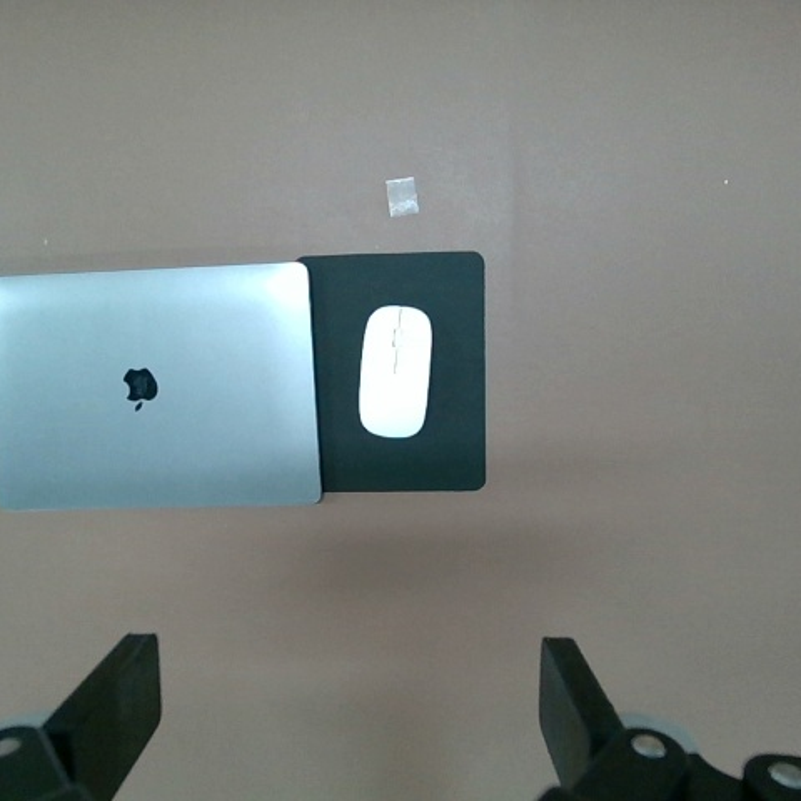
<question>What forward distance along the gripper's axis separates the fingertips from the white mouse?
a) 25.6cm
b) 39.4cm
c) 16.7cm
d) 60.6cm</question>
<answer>b</answer>
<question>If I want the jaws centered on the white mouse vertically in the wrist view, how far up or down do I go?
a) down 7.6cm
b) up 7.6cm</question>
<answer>b</answer>
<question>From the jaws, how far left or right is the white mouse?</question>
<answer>Right 1.3cm.</answer>
